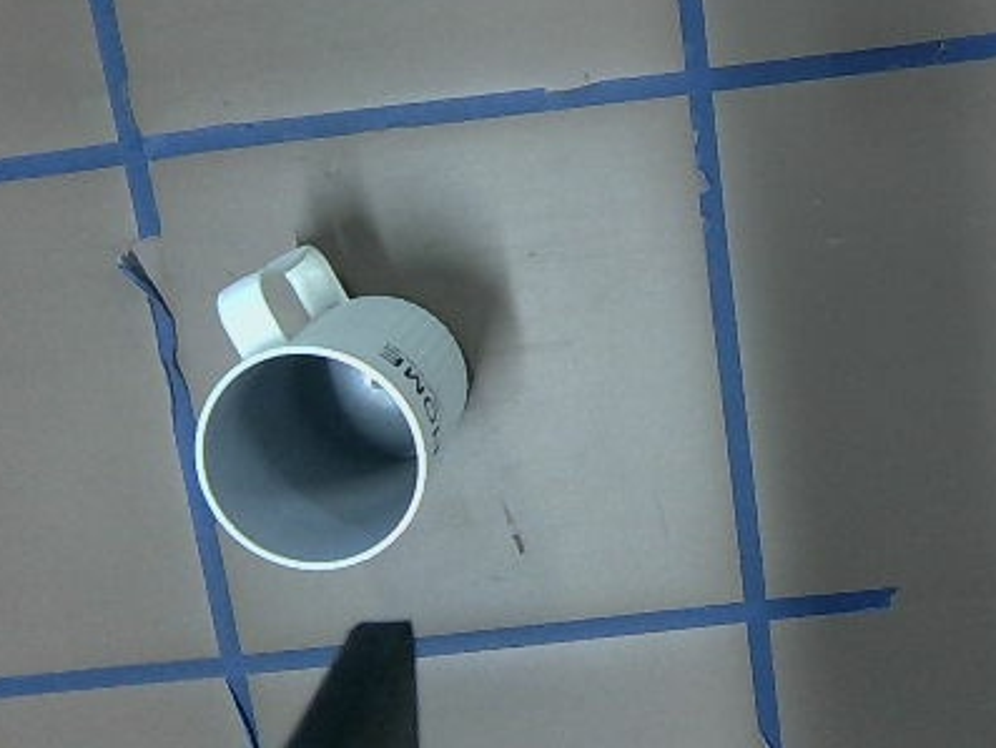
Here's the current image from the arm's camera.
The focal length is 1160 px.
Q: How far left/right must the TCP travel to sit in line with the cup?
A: left 16.5 cm
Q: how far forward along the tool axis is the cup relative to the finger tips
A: 33.4 cm
